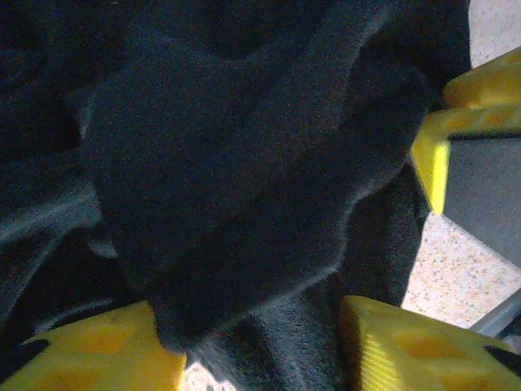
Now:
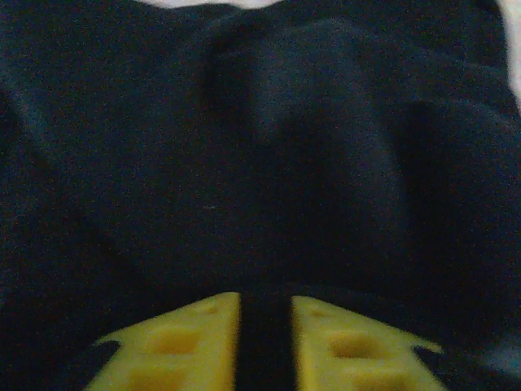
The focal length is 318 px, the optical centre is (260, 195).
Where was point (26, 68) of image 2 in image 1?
out of view
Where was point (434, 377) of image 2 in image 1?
on the gripper
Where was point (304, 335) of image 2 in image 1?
on the gripper
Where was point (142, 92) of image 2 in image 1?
out of view
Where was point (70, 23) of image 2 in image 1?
out of view
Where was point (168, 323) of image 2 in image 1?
on the gripper
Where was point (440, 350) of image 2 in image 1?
on the gripper
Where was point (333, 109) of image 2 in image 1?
out of view
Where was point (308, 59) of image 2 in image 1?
out of view
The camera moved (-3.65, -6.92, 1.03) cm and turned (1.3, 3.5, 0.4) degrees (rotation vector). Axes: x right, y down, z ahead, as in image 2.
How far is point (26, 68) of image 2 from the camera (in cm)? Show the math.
In image 1: out of view, so can't triangulate
Depth ≈ 9.9 cm
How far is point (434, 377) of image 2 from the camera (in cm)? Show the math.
In image 1: it moves with the camera, so can't triangulate
Depth ≈ 5.3 cm
